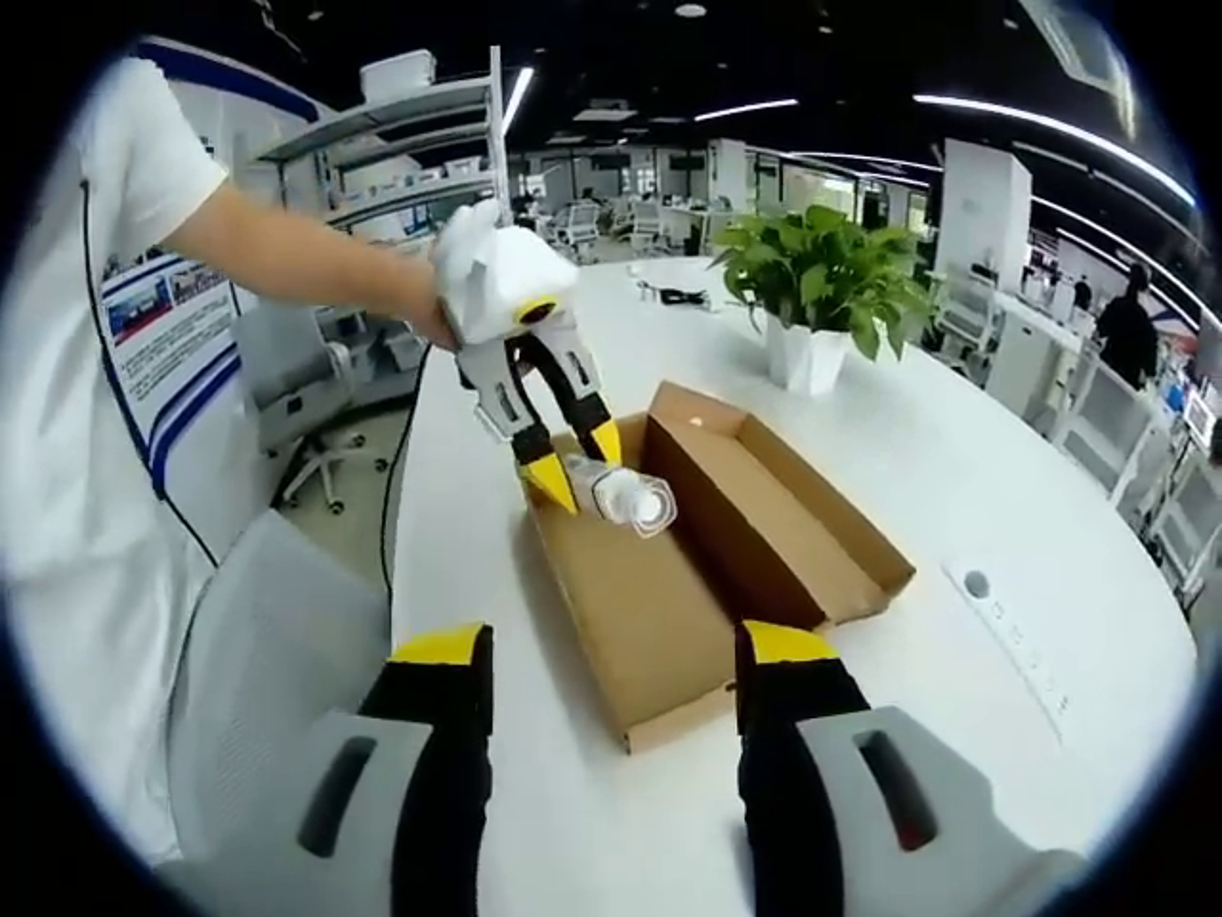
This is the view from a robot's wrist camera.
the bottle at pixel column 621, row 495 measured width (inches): 1.2
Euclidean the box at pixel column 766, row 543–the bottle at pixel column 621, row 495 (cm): 14.4
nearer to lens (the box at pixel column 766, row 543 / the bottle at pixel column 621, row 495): bottle
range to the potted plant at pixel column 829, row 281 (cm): 49.2
